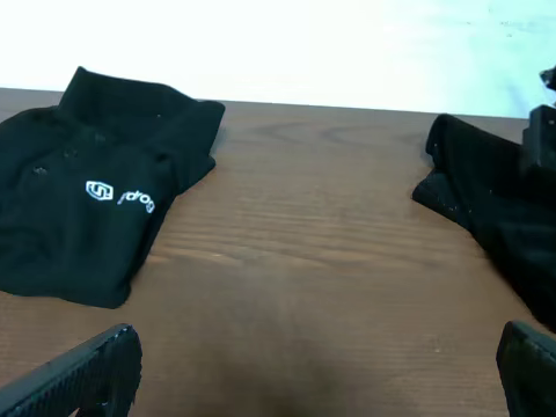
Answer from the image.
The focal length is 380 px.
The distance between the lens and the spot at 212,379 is 24.8 centimetres.
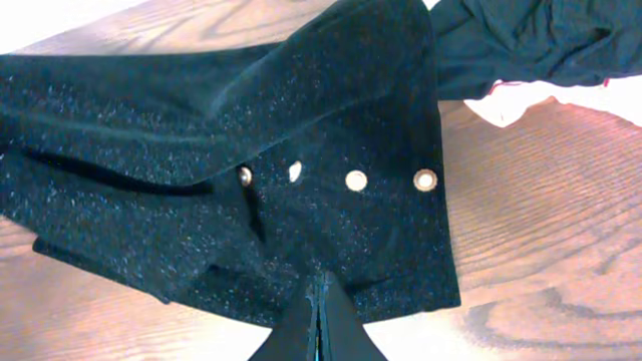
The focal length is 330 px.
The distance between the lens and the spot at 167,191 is 36.7 centimetres.
